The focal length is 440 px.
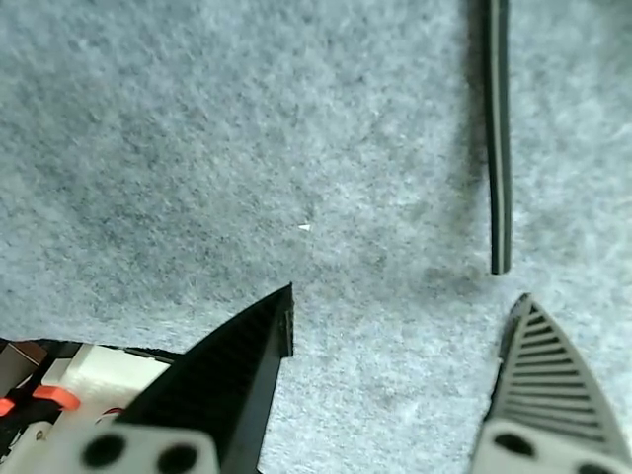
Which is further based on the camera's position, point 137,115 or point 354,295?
point 354,295

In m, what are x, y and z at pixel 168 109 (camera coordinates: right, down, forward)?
(-0.036, -0.032, 0.110)

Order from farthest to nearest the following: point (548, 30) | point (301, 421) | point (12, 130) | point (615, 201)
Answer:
point (301, 421)
point (12, 130)
point (615, 201)
point (548, 30)

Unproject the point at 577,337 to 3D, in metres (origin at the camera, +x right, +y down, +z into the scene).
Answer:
(0.079, 0.030, 0.136)

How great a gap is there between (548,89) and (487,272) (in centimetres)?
5.4

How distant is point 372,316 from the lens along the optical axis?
15.2 centimetres

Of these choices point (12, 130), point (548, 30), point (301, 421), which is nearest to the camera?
point (548, 30)

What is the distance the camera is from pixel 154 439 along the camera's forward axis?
7.4 centimetres

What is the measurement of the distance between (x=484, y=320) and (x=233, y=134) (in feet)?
0.31

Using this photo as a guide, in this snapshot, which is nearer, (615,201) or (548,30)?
(548,30)

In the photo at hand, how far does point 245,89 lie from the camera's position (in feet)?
0.34

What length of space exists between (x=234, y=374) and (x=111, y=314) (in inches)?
4.39

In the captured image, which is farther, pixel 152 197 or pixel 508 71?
pixel 152 197

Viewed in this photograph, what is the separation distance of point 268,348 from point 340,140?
53 mm

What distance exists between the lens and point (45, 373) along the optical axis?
0.23 metres

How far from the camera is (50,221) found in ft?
0.50

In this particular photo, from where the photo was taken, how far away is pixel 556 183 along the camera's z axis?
103 millimetres

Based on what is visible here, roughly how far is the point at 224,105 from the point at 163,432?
0.234ft

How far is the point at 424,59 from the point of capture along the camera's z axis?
91 mm

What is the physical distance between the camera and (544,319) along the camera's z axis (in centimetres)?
10.8

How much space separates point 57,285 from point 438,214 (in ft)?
0.50

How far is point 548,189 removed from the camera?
0.342 feet

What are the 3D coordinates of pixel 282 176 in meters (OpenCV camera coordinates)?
(-0.009, -0.016, 0.117)
